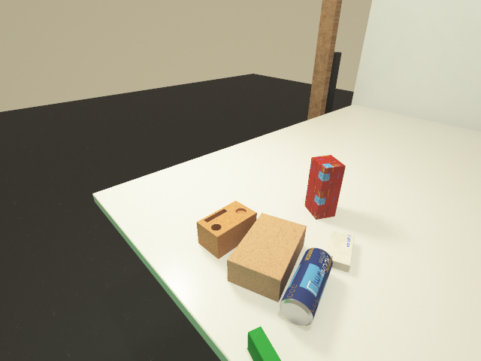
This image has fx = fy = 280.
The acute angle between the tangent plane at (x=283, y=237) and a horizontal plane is 0 deg.
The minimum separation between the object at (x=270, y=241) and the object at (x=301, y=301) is 0.9 cm.
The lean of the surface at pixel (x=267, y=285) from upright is 0 deg.
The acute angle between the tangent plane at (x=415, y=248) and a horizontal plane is 0 deg.
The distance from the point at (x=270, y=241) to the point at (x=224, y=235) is 9.0 cm.
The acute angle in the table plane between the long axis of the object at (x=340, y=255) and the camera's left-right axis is 66 deg.
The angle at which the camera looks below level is 30 deg.
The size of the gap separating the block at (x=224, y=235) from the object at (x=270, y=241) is 0.7 cm.
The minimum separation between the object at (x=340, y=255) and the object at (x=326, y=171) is 6.4 cm.
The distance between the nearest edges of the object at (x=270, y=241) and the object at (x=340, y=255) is 4.9 cm.
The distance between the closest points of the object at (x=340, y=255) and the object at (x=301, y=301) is 1.3 cm.
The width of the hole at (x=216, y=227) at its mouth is 2.1 cm.
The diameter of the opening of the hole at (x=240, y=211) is 2.4 cm.
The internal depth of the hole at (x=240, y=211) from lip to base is 0.7 cm.
